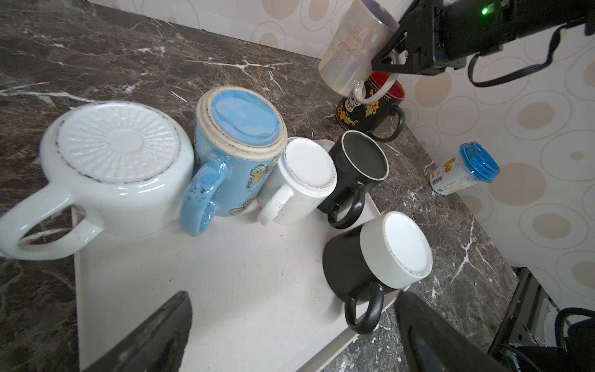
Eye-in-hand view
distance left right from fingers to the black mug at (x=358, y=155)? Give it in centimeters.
Right by 9 cm.
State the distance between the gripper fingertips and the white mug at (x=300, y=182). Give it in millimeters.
141 mm.
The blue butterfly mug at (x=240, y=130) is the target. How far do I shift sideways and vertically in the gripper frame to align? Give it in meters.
Left by 0.04 m, up by 0.05 m.
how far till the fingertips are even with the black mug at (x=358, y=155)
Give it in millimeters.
196 mm.
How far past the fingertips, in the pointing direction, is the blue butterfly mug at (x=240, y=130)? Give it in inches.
5 in.
